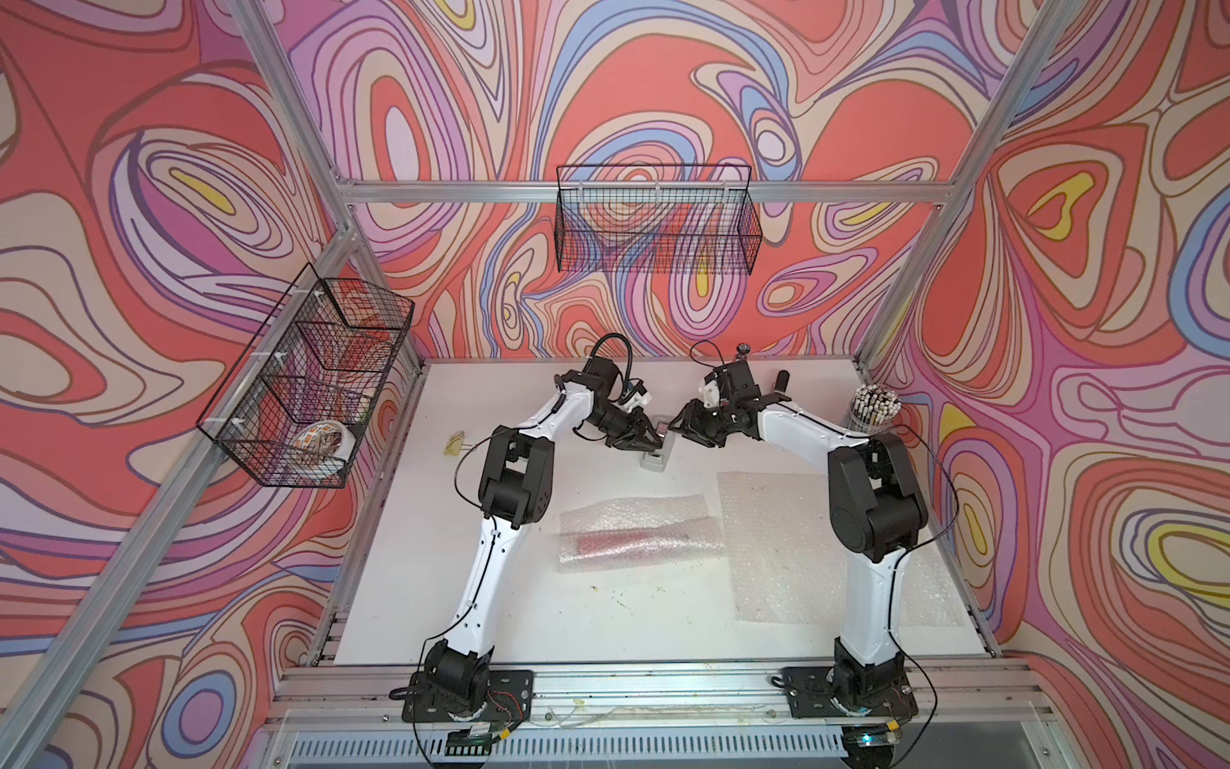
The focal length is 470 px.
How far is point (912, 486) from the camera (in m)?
0.56
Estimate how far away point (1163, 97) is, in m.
0.57
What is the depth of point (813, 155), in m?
0.89
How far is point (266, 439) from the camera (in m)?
0.70
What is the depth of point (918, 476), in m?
1.06
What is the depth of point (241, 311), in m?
0.70
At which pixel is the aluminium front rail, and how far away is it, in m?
(731, 719), 0.734 m
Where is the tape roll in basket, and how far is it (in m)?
(319, 437), 0.736 m
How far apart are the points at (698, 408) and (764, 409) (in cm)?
19.2
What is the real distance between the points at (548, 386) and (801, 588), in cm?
58.9
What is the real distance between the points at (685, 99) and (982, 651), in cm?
107.2
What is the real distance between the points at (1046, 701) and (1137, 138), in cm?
82.2
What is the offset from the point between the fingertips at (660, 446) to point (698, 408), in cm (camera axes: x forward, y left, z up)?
-8.7, -6.6, 8.2
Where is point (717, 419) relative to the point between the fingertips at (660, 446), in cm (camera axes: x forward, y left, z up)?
-12.6, -9.4, 6.2
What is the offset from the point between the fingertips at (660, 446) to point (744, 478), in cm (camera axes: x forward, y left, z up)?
0.5, -17.9, -6.7
